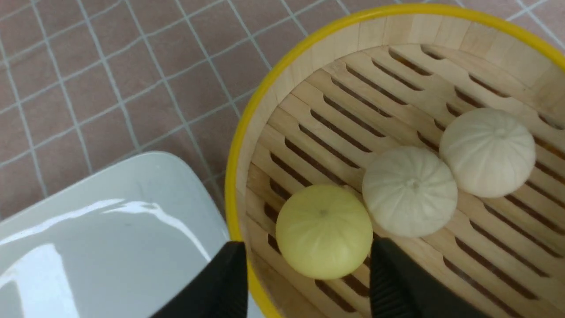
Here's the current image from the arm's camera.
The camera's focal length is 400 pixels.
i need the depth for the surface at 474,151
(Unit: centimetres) 22.4 centimetres.
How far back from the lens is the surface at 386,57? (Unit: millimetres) 289 millimetres.
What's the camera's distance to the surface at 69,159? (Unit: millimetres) 320 millimetres.
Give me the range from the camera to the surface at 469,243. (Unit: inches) 9.5 inches.
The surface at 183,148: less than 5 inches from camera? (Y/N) N.
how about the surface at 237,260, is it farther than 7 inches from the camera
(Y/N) N.
